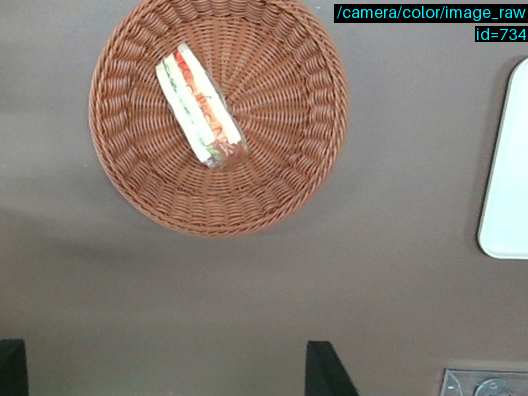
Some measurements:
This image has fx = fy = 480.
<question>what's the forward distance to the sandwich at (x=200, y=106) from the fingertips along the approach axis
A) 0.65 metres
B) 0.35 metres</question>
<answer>B</answer>
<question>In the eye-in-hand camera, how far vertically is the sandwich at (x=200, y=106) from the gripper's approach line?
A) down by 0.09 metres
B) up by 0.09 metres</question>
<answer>B</answer>
